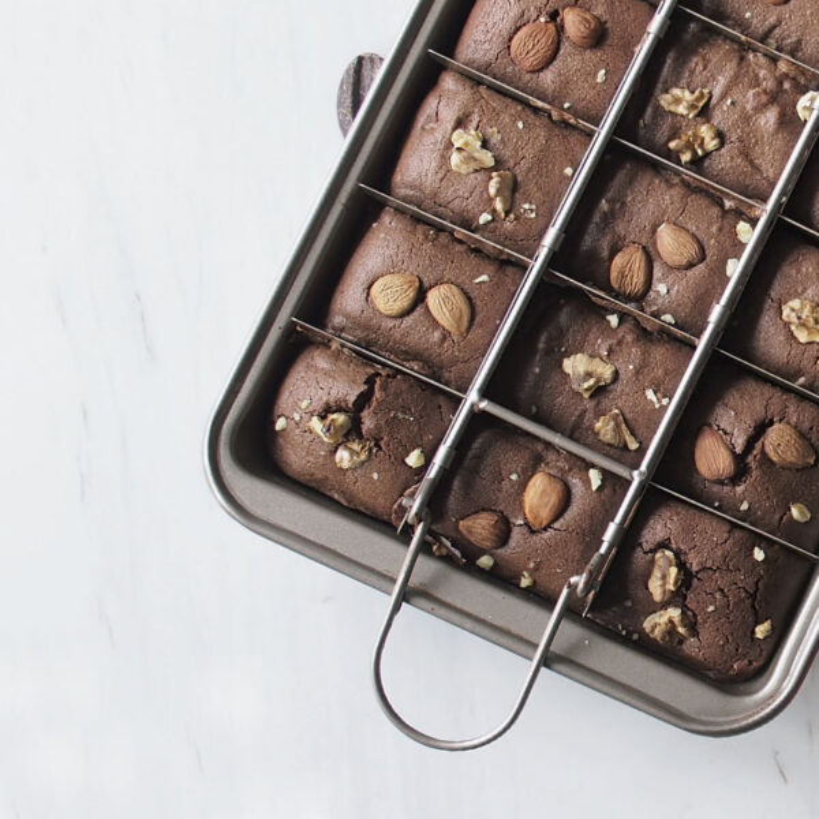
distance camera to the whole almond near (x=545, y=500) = 58 centimetres
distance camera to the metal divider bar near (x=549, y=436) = 57 centimetres
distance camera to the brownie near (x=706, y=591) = 58 centimetres
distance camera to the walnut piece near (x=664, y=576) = 58 centimetres
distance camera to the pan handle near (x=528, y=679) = 56 centimetres
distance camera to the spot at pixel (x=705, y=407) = 59 centimetres
